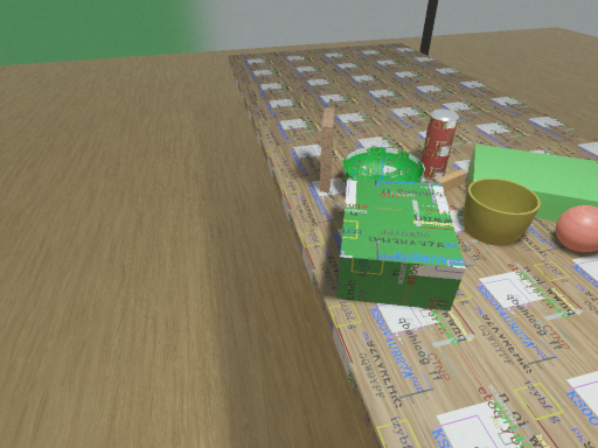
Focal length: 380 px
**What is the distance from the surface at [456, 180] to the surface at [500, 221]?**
0.187 metres.

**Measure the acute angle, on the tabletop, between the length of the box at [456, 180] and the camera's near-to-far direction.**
58 deg.

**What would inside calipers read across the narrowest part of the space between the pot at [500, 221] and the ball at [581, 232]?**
0.037 metres.

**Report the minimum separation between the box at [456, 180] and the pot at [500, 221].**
0.074 metres.

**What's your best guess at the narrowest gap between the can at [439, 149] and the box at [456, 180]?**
0.023 metres.

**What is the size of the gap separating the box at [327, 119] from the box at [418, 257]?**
0.084 metres.

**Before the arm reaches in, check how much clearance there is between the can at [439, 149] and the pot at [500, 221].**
0.118 metres.

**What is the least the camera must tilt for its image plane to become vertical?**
38 deg.

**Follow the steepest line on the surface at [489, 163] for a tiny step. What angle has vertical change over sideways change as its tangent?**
0 deg.

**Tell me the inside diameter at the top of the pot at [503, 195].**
0.100 metres.

